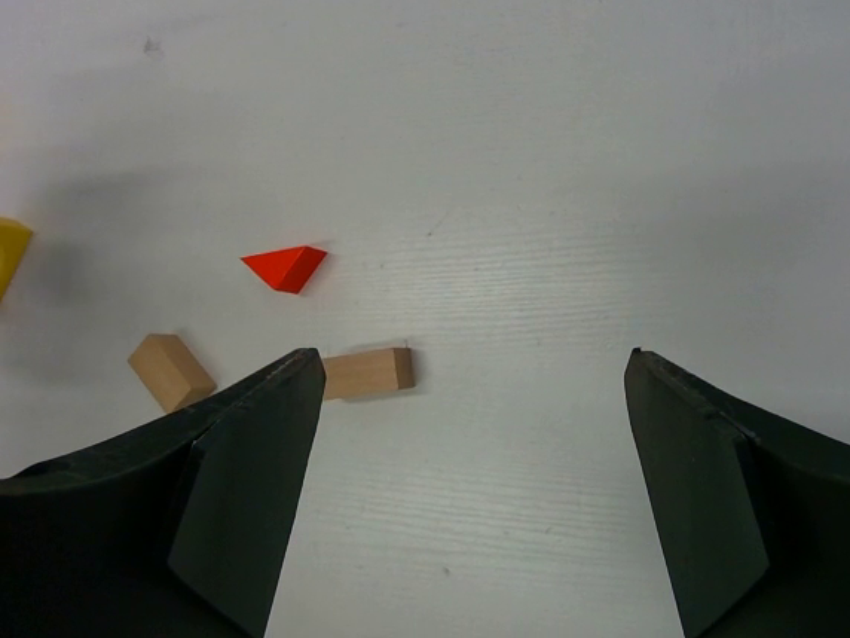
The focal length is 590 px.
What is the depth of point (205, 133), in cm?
41.1
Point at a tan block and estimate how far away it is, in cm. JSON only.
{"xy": [164, 363], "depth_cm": 36.9}
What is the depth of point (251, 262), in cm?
35.8
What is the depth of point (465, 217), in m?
0.351
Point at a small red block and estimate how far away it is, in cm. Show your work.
Position in the image: (286, 268)
Edges: (283, 251), (290, 292)
Apparent size = sqrt((290 - 283)^2 + (292 - 251)^2) = 42 px
Physical size ≈ 2.6 cm
Depth = focal length * physical size / apparent size = 590 * 2.6 / 42 = 36.5 cm
